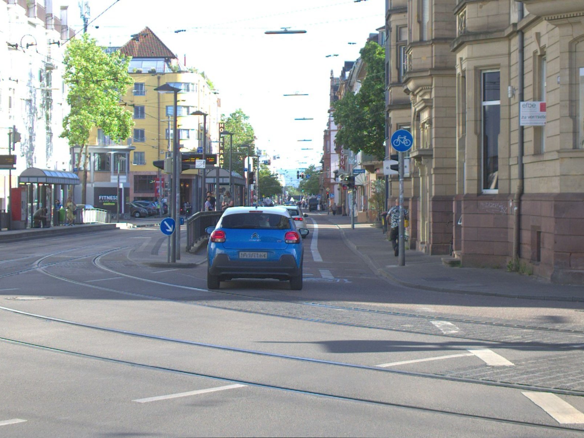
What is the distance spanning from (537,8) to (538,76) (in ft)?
4.88

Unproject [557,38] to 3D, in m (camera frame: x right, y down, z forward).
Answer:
(5.38, -3.64, 25.39)

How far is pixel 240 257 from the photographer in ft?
69.9

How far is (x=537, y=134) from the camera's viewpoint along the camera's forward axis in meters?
27.5

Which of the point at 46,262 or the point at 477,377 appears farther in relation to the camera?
the point at 46,262

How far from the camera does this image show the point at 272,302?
63.6 ft

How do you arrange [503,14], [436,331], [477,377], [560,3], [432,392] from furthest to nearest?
[503,14] > [560,3] > [436,331] > [477,377] > [432,392]

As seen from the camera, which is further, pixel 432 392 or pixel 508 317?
pixel 508 317

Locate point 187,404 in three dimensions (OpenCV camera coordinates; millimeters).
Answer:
(-871, 1533, 10396)

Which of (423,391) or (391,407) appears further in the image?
(423,391)

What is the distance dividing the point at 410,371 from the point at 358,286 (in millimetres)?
11662

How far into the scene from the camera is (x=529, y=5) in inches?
1098

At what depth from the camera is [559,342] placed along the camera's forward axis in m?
14.6

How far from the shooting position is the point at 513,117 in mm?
29114

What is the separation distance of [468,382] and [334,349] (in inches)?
114

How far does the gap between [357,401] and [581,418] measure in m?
1.92

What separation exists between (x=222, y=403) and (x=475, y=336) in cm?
559

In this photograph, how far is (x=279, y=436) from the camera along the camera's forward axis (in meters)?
9.02

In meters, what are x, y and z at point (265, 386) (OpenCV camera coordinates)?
(-0.24, 1.51, 11.36)

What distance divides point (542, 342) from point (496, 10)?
16.2m

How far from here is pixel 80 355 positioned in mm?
13371

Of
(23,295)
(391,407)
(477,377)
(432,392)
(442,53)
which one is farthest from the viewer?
(442,53)

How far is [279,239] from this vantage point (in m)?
21.4
